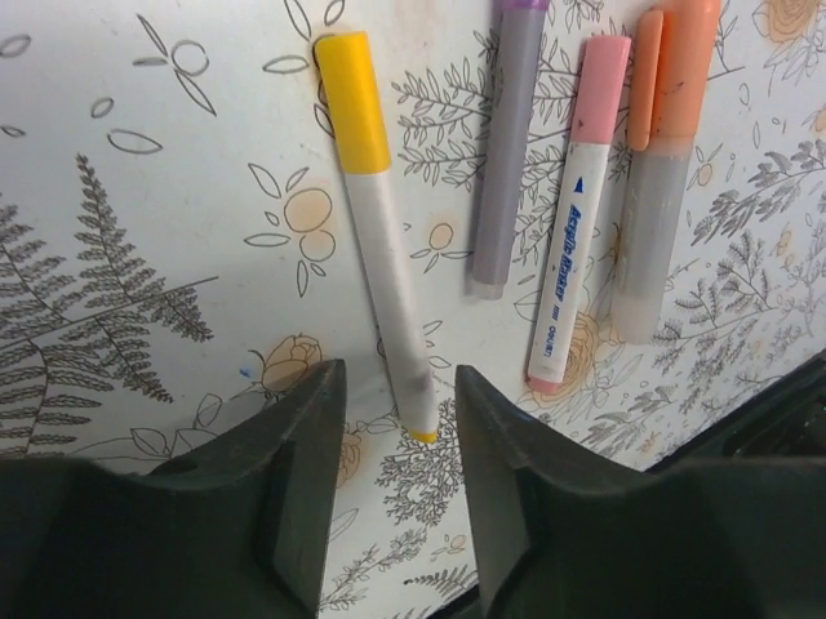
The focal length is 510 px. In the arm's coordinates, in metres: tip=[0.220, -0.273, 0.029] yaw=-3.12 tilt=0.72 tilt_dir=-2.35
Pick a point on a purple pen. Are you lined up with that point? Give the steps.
Purple pen: at (523, 19)
Going straight down, the gripper lands at: (383, 363)
Error right in the image ≈ 0.037 m
Error up in the image ≈ 0.094 m
Image right, in the arm's axes = (cos(yaw), sin(yaw)) = (cos(-3.12), sin(-3.12)) = (-1.000, -0.022)
Image up, in the arm's axes = (-sin(yaw), cos(yaw)) = (0.022, -1.000)
Move = error right * image right + error up * image up = 0.037 * (-1.000, -0.022) + 0.094 * (0.022, -1.000) = (-0.035, -0.095) m
Goal = tip + move = (0.220, -0.273) + (-0.035, -0.095) = (0.185, -0.368) m
Length of the move = sqrt((-0.035)^2 + (-0.095)^2) = 0.101 m
Lined up (within 0.02 m)? 0.101 >= 0.02, so no
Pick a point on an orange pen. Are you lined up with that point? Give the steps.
Orange pen: at (678, 31)
Going straight down, the gripper lands at: (383, 363)
Error right in the image ≈ 0.090 m
Error up in the image ≈ 0.094 m
Image right, in the arm's axes = (cos(yaw), sin(yaw)) = (cos(-3.12), sin(-3.12)) = (-1.000, -0.022)
Image up, in the arm's axes = (-sin(yaw), cos(yaw)) = (0.022, -1.000)
Move = error right * image right + error up * image up = 0.090 * (-1.000, -0.022) + 0.094 * (0.022, -1.000) = (-0.088, -0.096) m
Goal = tip + move = (0.220, -0.273) + (-0.088, -0.096) = (0.132, -0.369) m
Length of the move = sqrt((-0.088)^2 + (-0.096)^2) = 0.130 m
Lined up (within 0.02 m)? 0.130 >= 0.02, so no
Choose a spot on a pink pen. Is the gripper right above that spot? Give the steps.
Pink pen: at (607, 52)
Going straight down, the gripper lands at: (383, 363)
Error right in the image ≈ 0.071 m
Error up in the image ≈ 0.088 m
Image right, in the arm's axes = (cos(yaw), sin(yaw)) = (cos(-3.12), sin(-3.12)) = (-1.000, -0.022)
Image up, in the arm's axes = (-sin(yaw), cos(yaw)) = (0.022, -1.000)
Move = error right * image right + error up * image up = 0.071 * (-1.000, -0.022) + 0.088 * (0.022, -1.000) = (-0.069, -0.090) m
Goal = tip + move = (0.220, -0.273) + (-0.069, -0.090) = (0.151, -0.363) m
Length of the move = sqrt((-0.069)^2 + (-0.090)^2) = 0.113 m
Lined up (within 0.02 m)? 0.113 >= 0.02, so no
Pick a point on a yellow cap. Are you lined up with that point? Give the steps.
Yellow cap: at (342, 54)
Going straight down, the gripper lands at: (383, 363)
Error right in the image ≈ -0.013 m
Error up in the image ≈ 0.084 m
Image right, in the arm's axes = (cos(yaw), sin(yaw)) = (cos(-3.12), sin(-3.12)) = (-1.000, -0.022)
Image up, in the arm's axes = (-sin(yaw), cos(yaw)) = (0.022, -1.000)
Move = error right * image right + error up * image up = -0.013 * (-1.000, -0.022) + 0.084 * (0.022, -1.000) = (0.015, -0.084) m
Goal = tip + move = (0.220, -0.273) + (0.015, -0.084) = (0.235, -0.357) m
Length of the move = sqrt(0.015^2 + (-0.084)^2) = 0.085 m
Lined up (within 0.02 m)? 0.085 >= 0.02, so no
